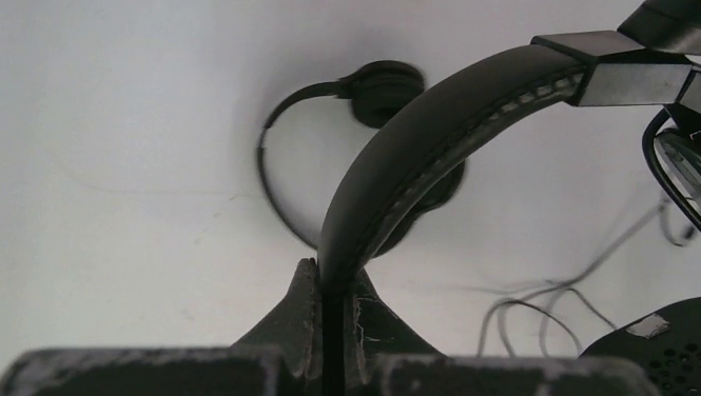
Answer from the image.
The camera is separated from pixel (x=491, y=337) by 0.49 m.
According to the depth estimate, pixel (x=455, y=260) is 0.48 m from the camera.
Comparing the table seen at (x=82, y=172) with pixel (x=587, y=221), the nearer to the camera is the table seen at (x=82, y=172).
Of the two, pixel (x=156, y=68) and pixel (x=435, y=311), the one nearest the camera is pixel (x=156, y=68).
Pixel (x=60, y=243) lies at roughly 0.33 m from the camera.
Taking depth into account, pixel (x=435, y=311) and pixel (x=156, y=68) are 0.34 m apart.
